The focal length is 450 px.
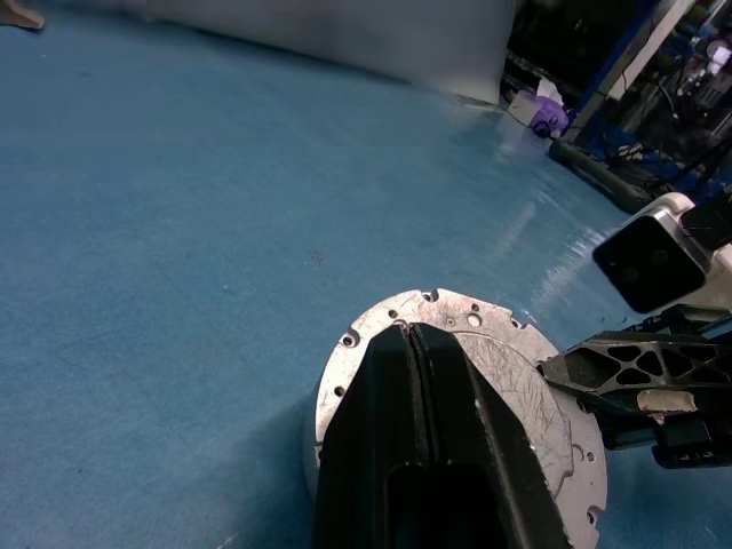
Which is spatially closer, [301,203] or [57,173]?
[57,173]

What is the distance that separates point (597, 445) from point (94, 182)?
0.247m

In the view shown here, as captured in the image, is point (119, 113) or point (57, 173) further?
point (119, 113)

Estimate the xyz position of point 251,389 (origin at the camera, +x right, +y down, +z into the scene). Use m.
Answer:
(-0.045, 0.044, 0.173)

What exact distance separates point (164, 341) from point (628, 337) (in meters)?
0.167

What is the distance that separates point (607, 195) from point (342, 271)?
748mm

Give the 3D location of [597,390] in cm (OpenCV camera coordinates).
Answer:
(7.0, 3.5, 13.8)

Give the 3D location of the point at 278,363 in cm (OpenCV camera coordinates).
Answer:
(-3.8, 3.7, 19.1)

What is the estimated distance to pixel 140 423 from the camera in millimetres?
143

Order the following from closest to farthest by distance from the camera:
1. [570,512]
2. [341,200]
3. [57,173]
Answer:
[570,512]
[57,173]
[341,200]

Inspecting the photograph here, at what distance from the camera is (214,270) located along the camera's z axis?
21.8 centimetres

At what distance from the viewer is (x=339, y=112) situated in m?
0.486

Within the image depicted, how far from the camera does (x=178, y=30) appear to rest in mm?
448

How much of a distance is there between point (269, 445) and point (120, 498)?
0.048 metres

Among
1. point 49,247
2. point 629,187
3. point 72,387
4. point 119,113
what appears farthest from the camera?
point 629,187

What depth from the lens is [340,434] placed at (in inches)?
2.81

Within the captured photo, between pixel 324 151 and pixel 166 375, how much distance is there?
27.4cm

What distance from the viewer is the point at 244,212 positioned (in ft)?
0.887

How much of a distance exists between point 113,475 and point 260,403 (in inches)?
2.12

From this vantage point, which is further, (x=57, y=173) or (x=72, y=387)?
(x=57, y=173)

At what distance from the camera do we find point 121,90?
307 mm

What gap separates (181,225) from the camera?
9.16 inches

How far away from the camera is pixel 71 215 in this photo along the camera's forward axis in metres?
0.204
